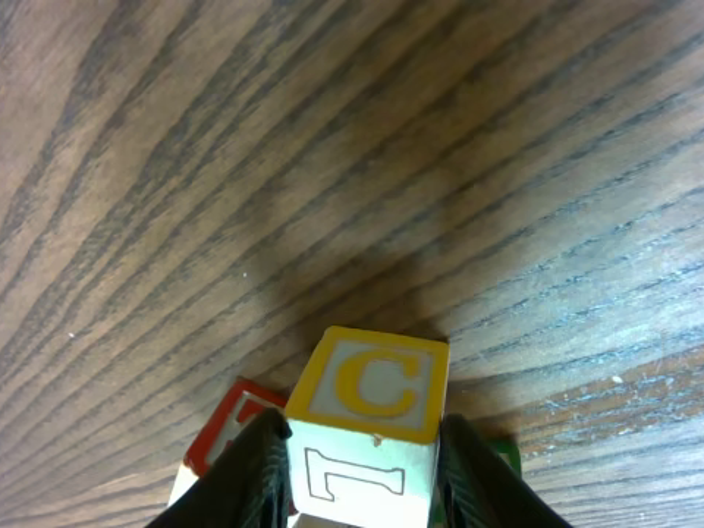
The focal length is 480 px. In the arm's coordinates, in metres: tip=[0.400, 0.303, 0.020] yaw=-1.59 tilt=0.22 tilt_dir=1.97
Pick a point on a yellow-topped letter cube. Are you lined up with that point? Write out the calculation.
Yellow-topped letter cube: pixel (365, 405)
Spot straight below the gripper: (374, 436)
Error right in the picture ≈ -0.001 m
Error up in the picture ≈ 0.008 m
Picture right, in the arm's axes = (cos(yaw), sin(yaw)) = (cos(-1.59), sin(-1.59)) = (-0.019, -1.000)
Picture up, in the arm's axes = (-sin(yaw), cos(yaw)) = (1.000, -0.019)
Move = error right * picture right + error up * picture up = -0.001 * (-0.019, -1.000) + 0.008 * (1.000, -0.019) = (0.008, 0.001) m
Target = tip + move = (0.400, 0.303) + (0.008, 0.001) = (0.408, 0.304) m
Distance to move = sqrt(0.008^2 + 0.001^2) = 0.008 m
Lined up (within 0.02 m)? 0.008 < 0.02, so yes
